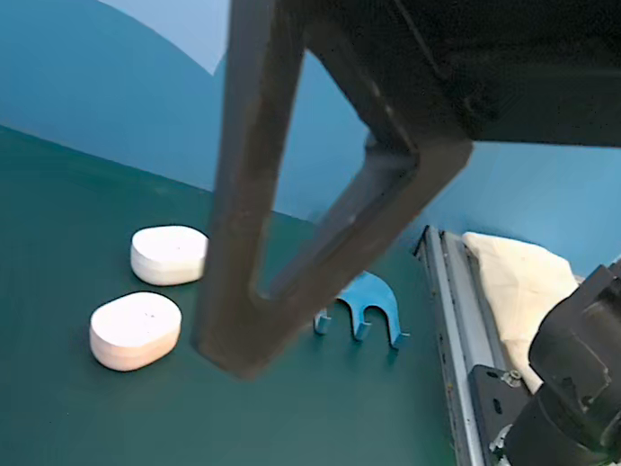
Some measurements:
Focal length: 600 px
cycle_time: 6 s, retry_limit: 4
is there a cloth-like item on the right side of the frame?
yes, a cream one
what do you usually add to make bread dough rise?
yeast
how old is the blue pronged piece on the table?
Can't tell its age from a photo.
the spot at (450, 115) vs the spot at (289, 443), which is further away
the spot at (289, 443)
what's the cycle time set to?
6 s
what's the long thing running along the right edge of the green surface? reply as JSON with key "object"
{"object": "metal rail"}
